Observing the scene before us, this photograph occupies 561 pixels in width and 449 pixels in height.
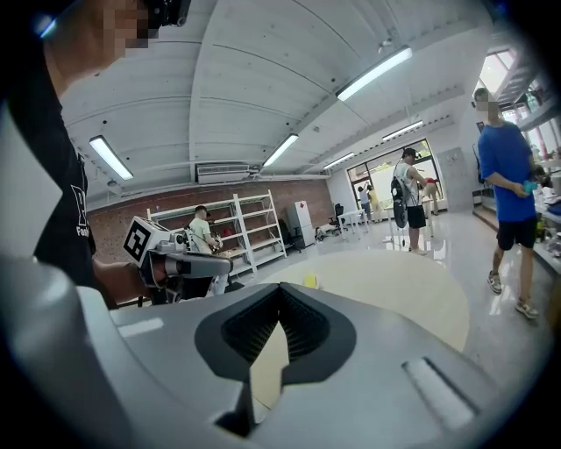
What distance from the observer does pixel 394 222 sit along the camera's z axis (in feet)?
12.94

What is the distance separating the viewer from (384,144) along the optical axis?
3881 millimetres

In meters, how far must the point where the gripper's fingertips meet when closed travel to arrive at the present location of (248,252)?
3.36

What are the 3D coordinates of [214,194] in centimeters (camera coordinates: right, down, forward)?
(-196.1, -76.5, 359.2)

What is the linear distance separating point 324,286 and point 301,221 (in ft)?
12.34

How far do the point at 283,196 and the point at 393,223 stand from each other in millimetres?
4154

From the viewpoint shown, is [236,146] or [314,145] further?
[314,145]

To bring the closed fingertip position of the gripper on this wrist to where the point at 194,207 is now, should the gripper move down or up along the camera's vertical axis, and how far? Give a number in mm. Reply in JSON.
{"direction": "up", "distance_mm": 348}

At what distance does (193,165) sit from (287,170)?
3.42 m

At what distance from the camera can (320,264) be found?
0.92 metres

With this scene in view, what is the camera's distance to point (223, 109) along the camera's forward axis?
1580 mm

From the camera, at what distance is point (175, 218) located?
293.6cm

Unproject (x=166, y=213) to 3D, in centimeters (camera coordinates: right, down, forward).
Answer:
(-250.6, -14.9, 236.6)

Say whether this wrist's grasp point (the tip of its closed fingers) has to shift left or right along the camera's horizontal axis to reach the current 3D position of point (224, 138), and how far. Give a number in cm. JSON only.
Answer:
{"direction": "left", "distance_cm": 112.9}

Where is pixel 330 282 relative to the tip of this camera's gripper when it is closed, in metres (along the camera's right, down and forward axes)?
(0.270, 0.278, 0.531)

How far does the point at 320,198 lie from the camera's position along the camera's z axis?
604.3cm

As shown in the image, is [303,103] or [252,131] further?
[252,131]

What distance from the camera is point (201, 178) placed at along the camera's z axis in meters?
2.96

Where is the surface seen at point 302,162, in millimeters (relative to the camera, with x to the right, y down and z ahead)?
(799, -2140, 4635)

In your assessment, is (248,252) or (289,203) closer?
(248,252)

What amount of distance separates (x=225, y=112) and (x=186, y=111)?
0.61 metres

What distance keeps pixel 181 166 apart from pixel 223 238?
81.45 inches

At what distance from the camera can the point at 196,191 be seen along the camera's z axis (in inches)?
130.99

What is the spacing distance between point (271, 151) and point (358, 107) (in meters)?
2.36

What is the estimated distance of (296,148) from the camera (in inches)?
137.96

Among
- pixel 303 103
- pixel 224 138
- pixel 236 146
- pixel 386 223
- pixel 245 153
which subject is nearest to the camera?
pixel 303 103

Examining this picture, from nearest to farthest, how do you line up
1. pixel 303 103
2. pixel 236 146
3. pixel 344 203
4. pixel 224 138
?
pixel 303 103 < pixel 224 138 < pixel 236 146 < pixel 344 203
